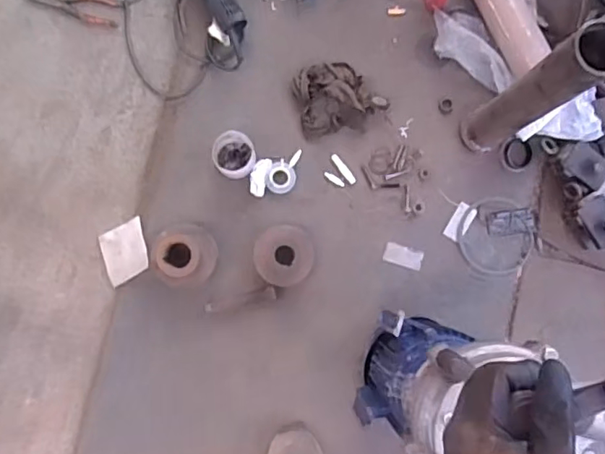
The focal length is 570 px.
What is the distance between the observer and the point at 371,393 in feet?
3.409

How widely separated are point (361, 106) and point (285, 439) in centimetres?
68.5

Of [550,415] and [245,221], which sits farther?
[245,221]

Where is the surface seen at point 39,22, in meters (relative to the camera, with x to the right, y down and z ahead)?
(-0.549, -0.428, 1.199)

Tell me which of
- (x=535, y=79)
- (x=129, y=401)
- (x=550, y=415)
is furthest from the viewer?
(x=129, y=401)

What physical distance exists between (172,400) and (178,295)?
21.1 centimetres

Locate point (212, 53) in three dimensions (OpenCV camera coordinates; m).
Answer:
(-0.188, -0.361, 1.185)

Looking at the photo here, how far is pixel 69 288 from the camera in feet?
3.804

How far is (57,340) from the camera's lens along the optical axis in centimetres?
115.5

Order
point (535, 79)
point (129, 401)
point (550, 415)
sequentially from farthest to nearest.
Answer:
point (129, 401), point (535, 79), point (550, 415)

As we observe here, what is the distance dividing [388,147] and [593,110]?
424 millimetres

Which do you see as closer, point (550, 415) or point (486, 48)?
point (550, 415)

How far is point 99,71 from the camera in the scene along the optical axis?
120.0cm

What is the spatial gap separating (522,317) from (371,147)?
0.485 m

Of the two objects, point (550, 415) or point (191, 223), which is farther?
point (191, 223)

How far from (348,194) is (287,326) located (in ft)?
0.997

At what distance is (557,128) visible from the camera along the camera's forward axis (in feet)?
3.805

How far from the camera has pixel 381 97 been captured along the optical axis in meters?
1.182

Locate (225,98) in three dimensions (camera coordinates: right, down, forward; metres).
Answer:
(-0.157, -0.264, 1.171)

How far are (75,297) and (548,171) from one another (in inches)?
40.34

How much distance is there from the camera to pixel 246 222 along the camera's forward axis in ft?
3.850

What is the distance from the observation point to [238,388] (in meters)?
1.169

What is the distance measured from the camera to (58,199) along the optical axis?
1169mm
